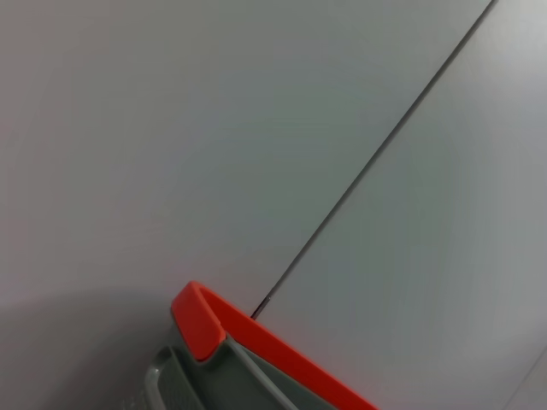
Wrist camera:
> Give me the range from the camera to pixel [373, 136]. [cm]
roughly 51.7 centimetres
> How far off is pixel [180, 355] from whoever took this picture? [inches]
roughly 13.0 inches
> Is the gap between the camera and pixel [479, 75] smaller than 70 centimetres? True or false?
true
